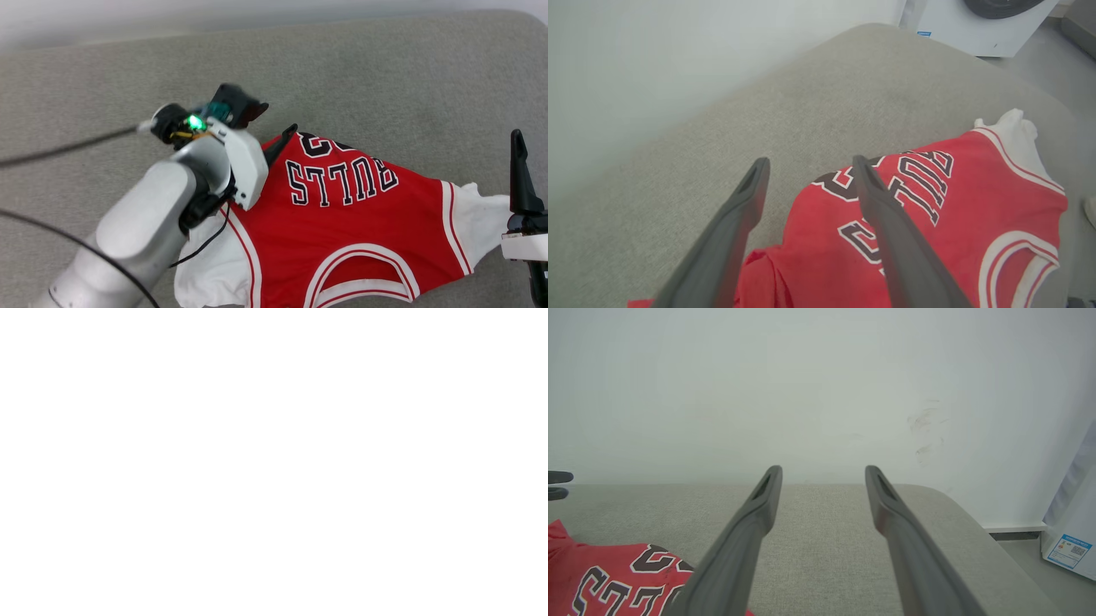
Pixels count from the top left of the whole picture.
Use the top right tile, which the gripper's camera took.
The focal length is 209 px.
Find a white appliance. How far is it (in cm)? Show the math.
Pixel: (980, 26)
Edge pixels: (917, 29), (1036, 29)
Apparent size = 1036 - 917 = 119 px
Actual size ≈ 56.5 cm
Distance = focal length × actual size / apparent size = 209 × 56.5 / 119 = 99.2 cm
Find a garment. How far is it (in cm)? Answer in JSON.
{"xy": [933, 214], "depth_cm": 20.4}
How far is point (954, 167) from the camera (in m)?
0.231
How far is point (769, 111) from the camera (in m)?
0.319
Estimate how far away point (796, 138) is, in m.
0.283
